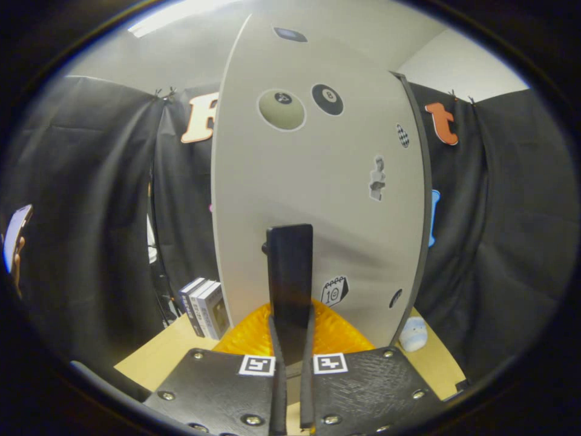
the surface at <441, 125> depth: 54 centimeters
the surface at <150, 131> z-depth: 67 centimeters
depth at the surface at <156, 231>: 74 centimeters
